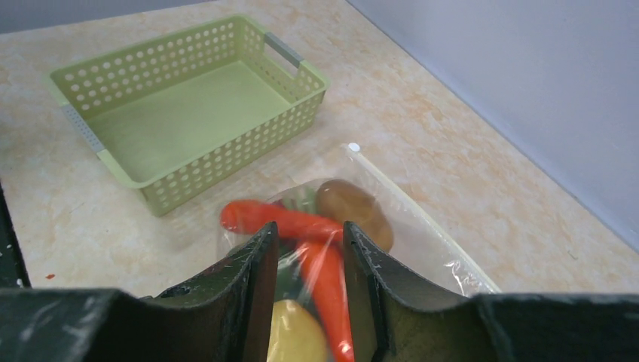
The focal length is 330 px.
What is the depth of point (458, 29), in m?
0.616
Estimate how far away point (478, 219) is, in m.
0.481
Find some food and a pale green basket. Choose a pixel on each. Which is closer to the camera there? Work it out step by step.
Food: at (298, 339), depth ≈ 28.3 cm
Pale green basket: at (180, 105), depth ≈ 49.1 cm
Comparison: 28.3 < 49.1
Answer: food
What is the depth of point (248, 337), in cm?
7.9
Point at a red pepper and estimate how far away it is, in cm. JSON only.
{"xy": [320, 256], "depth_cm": 29.4}
